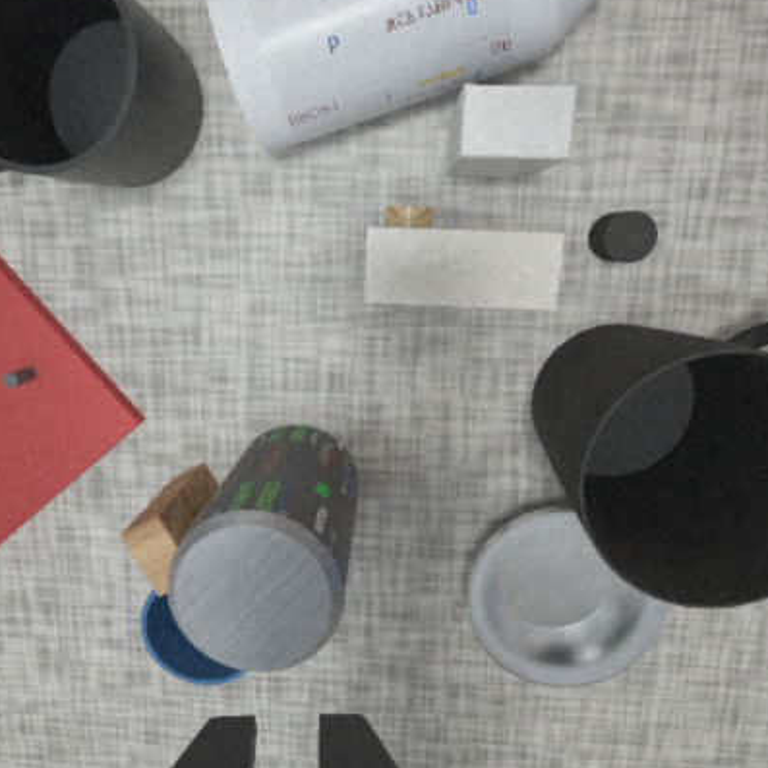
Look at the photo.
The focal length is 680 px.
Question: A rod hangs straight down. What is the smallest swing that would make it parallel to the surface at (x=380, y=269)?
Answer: 90°

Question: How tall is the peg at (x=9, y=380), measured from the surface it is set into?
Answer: 2 cm

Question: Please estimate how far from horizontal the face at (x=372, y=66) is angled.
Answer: 41°

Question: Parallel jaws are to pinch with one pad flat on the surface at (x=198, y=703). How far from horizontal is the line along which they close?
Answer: 90°

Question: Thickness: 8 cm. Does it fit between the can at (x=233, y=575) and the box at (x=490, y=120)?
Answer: yes

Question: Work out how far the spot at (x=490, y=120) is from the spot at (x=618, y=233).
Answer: 9 cm

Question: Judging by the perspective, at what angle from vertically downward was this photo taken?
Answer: 12°

